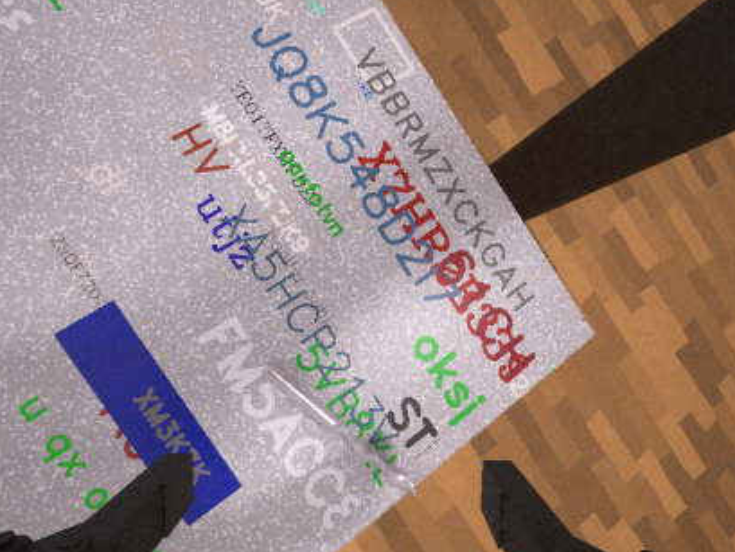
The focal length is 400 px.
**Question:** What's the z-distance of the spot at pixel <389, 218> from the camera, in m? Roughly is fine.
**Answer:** 0.20 meters.

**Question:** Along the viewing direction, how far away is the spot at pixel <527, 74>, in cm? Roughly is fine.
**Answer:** 110 centimeters.

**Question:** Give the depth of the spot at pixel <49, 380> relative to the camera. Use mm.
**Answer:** 155 millimeters.

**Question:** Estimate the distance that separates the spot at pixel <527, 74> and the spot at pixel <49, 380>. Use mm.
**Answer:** 1232 millimeters.

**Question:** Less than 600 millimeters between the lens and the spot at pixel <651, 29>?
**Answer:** No.

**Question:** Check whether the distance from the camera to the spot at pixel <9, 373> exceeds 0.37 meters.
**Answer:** No.

